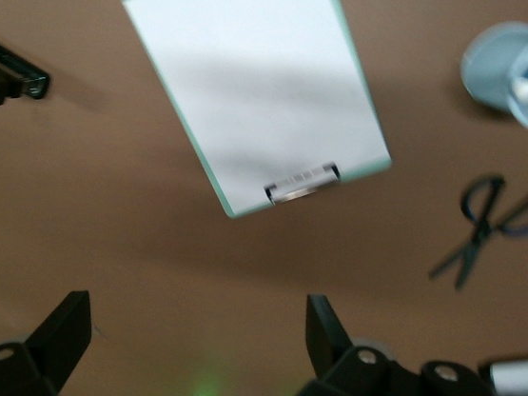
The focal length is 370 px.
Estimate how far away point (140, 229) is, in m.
0.54
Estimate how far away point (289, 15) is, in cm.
40.7
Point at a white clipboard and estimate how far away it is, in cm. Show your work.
Location: (241, 27)
Edges: (169, 97), (350, 38)
Size in the image = √((350 - 169)² + (97 - 38)²) = 190 px
Real size ≈ 22.2 cm
Depth = focal length × real size / size in the image = 370 × 22.2 / 190 = 43.2 cm
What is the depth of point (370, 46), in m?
0.41
